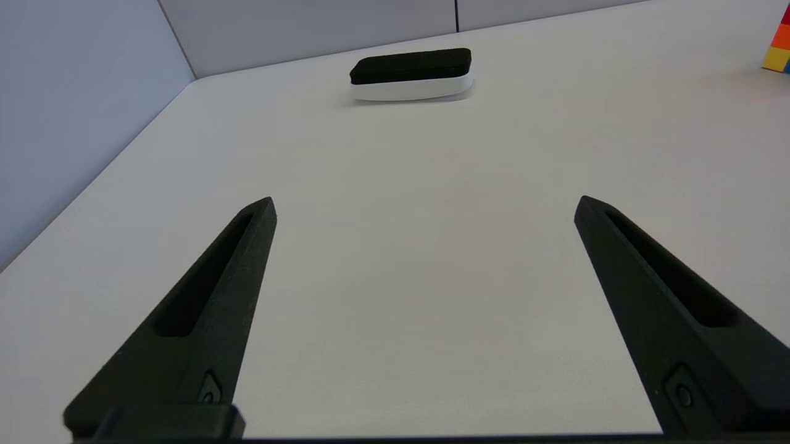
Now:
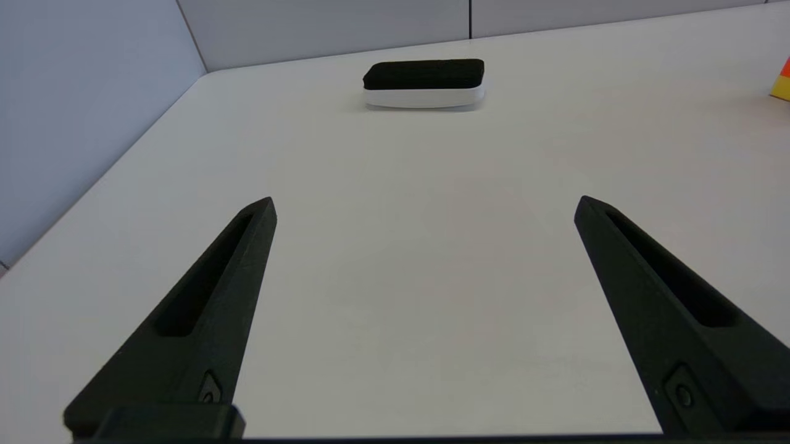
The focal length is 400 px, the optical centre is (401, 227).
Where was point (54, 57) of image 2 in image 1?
[36, 65]
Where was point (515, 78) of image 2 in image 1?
[504, 66]
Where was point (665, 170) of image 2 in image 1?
[658, 146]
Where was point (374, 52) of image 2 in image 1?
[363, 50]
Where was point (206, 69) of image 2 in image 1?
[195, 76]
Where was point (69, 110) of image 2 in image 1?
[54, 118]
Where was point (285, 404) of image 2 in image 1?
[274, 397]
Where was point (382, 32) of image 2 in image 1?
[369, 30]
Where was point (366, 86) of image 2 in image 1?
[353, 81]
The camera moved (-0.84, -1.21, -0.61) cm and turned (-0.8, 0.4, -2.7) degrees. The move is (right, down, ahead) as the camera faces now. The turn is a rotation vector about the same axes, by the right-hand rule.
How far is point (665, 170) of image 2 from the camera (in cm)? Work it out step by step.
In image 1: (658, 146)
Lens distortion: small
Without the rotation = (658, 146) rotated by (0.8, -0.4, 2.7) degrees = (658, 153)
Shift in y = 153 - 170 = -17 px
Pixels from centre = 153 - 227 = -74 px
Depth = (focal length * move down - pixels from centre * move ahead) / shift = (400 * (-1.21) - (-74) * (-0.61)) / (-17) = (-484 - 45.14) / (-17) = -529.14 / (-17) = 31.1 cm
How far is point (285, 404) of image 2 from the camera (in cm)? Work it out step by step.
In image 1: (274, 397)
Lens distortion: small
Without the rotation = (274, 397) rotated by (0.8, -0.4, 2.7) degrees = (264, 385)
Shift in x = 264 - 285 = -21 px
Pixels from centre = 264 - 401 = -137 px
Depth = (focal length * move right - pixels from centre * move ahead) / shift = (400 * (-0.84) - (-137) * (-0.61)) / (-21) = (-336 - 83.57) / (-21) = -419.57 / (-21) = 20.0 cm
